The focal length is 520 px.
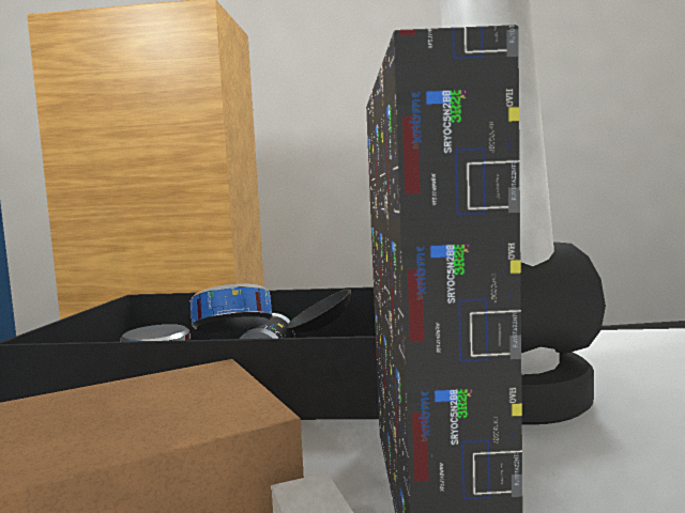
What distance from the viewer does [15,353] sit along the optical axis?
48.5 cm

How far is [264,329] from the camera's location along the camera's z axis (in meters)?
0.579

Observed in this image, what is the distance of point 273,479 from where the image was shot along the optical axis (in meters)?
0.326

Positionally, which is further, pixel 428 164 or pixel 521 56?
pixel 521 56

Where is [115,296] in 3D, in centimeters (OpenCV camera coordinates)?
(-72.5, 12.8, 164.7)

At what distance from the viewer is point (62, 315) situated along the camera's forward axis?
1.671 meters

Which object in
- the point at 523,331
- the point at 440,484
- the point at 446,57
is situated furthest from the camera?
the point at 523,331

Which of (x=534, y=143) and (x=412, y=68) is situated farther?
(x=534, y=143)

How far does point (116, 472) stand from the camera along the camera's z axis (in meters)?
0.281

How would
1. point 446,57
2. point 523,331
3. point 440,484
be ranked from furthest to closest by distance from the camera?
1. point 523,331
2. point 440,484
3. point 446,57

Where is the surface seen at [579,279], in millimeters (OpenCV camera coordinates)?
(208, 20, 454)

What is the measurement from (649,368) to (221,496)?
475mm

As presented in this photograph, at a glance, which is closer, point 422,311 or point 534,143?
point 422,311

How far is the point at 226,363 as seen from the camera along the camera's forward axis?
44.9 centimetres

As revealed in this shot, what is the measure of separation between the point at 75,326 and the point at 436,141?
1.774ft

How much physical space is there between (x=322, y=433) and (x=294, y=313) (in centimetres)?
29.4

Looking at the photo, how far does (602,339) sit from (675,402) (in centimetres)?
20.9

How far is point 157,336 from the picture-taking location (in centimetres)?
64.4

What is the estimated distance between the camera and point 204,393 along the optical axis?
0.380 meters

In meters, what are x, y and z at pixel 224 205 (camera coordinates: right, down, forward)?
(-0.362, -0.155, 1.580)

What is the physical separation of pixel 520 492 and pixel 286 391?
260mm

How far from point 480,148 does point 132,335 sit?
0.559 meters

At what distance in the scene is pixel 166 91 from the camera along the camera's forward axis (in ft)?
5.106
